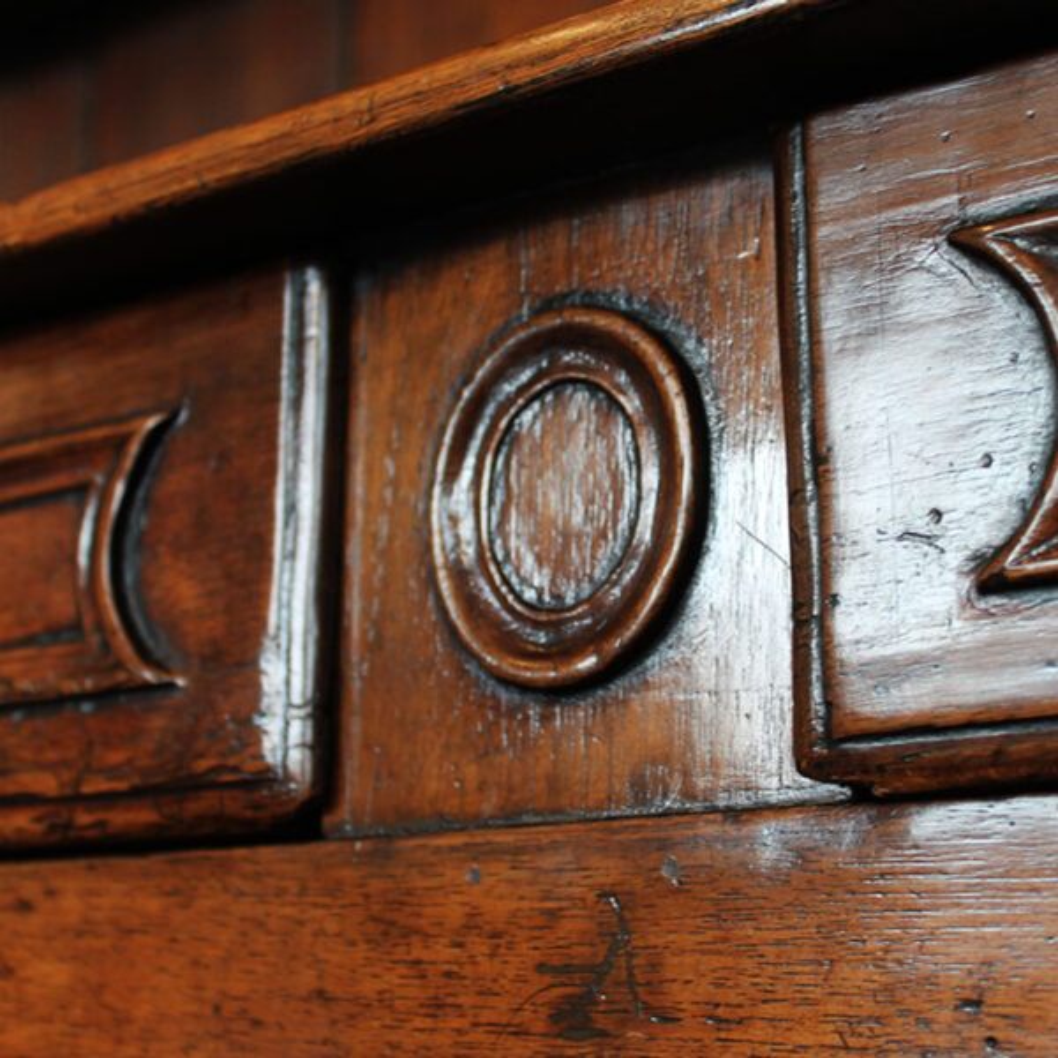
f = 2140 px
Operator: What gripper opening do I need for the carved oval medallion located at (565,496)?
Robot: Roughly 5.8 centimetres.
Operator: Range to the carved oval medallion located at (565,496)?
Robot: 47.1 centimetres from the camera.
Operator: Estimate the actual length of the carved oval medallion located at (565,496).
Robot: It measures roughly 8.3 centimetres.
